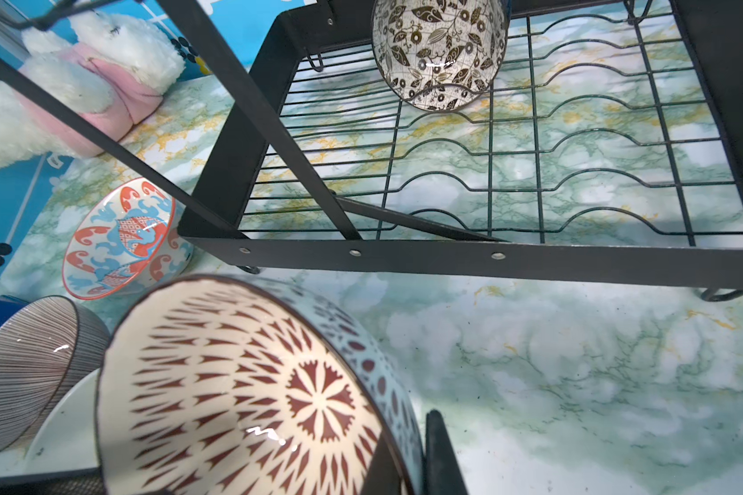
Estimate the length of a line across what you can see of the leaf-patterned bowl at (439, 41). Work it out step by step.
Actual span ~ 11.8 cm
Opposite edges: (373, 55), (504, 55)
Span in pixels = 504 - 373 = 131 px
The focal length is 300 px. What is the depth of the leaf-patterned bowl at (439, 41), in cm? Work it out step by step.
Distance = focal length * actual span / span in pixels = 300 * 11.8 / 131 = 27.0 cm
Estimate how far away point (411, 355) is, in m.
0.23
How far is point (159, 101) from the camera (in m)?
0.46
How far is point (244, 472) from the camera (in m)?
0.12
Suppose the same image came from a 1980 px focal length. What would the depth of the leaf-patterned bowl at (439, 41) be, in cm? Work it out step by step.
Distance = focal length * actual span / span in pixels = 1980 * 11.8 / 131 = 178.4 cm
